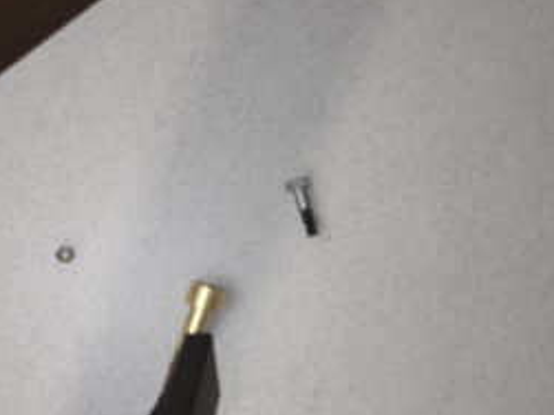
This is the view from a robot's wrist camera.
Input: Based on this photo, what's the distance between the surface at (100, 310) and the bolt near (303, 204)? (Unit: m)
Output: 0.153 m.
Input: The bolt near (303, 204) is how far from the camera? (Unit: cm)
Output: 41.5 cm.
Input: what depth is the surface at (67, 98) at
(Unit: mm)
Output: 433 mm.
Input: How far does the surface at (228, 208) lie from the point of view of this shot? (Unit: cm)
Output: 42.7 cm.
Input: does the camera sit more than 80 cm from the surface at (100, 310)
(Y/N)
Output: N.
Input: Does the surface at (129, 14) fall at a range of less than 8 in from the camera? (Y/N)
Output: N.
